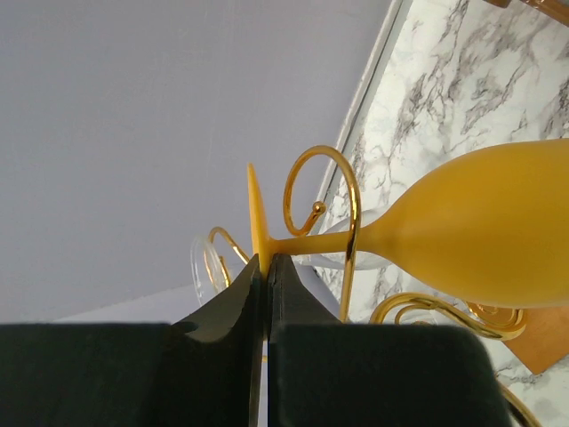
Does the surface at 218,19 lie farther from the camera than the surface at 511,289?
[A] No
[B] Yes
[B]

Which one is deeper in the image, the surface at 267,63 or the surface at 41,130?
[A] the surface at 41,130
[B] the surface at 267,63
[B]

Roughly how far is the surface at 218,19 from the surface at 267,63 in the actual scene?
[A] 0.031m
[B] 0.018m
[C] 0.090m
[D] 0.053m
[C]

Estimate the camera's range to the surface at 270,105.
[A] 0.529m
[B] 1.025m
[A]

